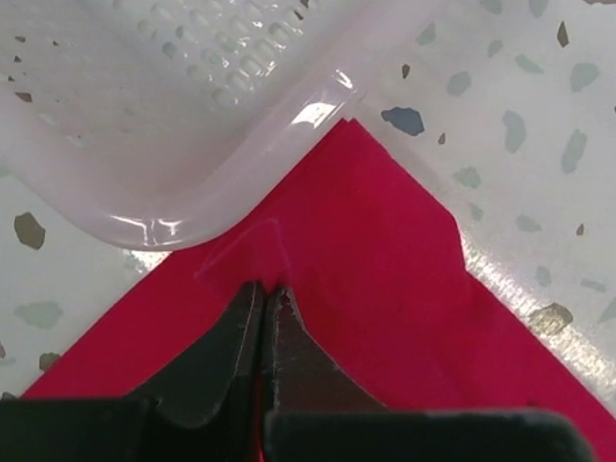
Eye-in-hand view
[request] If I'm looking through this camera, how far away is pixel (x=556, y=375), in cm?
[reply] 23.7cm.
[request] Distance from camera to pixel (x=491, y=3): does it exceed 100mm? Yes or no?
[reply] yes
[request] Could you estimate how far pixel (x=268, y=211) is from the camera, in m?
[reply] I'd estimate 0.240m.
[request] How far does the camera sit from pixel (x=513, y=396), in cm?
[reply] Depth: 23.9cm.
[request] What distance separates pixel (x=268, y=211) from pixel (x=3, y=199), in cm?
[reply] I get 13.3cm.
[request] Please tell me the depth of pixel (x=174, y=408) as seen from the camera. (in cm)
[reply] About 7.1cm.
